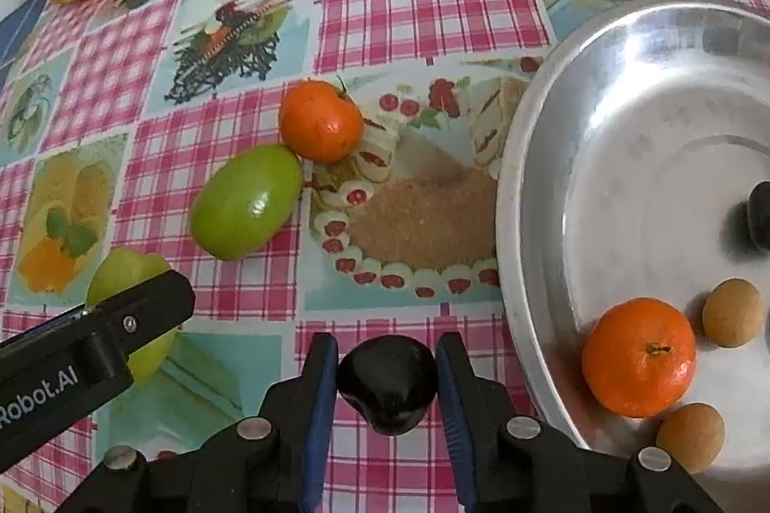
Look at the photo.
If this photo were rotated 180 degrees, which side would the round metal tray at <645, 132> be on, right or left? left
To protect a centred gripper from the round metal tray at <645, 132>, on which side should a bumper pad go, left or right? right
